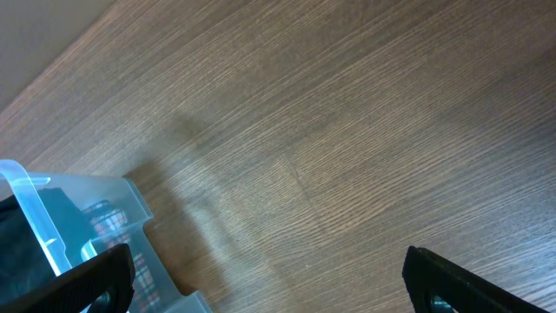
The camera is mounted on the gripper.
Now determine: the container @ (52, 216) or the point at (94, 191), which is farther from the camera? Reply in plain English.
Of the container @ (52, 216) and the point at (94, 191), the more remote from the camera is the point at (94, 191).
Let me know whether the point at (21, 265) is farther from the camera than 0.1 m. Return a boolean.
True
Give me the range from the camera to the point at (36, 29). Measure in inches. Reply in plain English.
The depth of the point at (36, 29) is 13.1 in.
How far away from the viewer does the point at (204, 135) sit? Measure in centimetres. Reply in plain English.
Along the camera's viewing axis, the point at (204, 135) is 32.5 cm out.
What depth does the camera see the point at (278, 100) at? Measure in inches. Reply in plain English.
The point at (278, 100) is at a depth of 11.9 in.
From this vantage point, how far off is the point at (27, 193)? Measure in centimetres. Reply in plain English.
The point at (27, 193) appears at a camera distance of 21.7 cm.
